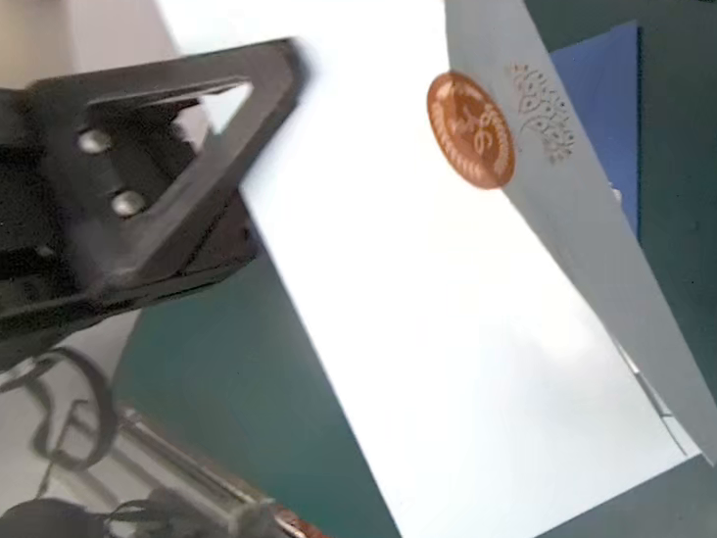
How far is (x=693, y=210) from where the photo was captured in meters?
0.312

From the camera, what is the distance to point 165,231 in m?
0.231

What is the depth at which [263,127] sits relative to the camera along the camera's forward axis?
220 mm

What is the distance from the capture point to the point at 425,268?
0.669 ft

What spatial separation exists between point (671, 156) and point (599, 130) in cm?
5.2

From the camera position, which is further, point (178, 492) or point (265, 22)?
point (178, 492)

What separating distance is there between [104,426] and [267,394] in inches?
9.53

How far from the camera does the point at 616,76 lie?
1.200 ft

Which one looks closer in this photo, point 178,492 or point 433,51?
point 433,51

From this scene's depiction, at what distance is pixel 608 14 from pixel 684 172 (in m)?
0.123

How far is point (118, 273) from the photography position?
0.769ft

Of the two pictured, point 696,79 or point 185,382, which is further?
point 185,382

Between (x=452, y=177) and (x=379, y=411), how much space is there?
6.9 centimetres

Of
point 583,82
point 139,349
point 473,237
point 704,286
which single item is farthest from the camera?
point 139,349

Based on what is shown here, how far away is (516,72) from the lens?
186mm

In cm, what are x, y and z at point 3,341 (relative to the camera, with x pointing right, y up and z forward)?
(-9.5, -1.6, 24.1)

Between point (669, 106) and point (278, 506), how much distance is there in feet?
1.201

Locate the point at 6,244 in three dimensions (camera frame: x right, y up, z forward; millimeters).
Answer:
(-93, 9, 231)

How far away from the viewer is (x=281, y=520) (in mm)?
514

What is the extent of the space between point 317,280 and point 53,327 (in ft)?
0.257

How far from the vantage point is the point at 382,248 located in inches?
8.24

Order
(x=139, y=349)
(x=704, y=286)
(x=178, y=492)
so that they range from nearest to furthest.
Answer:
(x=704, y=286), (x=178, y=492), (x=139, y=349)

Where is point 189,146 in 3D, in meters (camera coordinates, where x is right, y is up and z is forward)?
(-0.051, 0.039, 0.244)
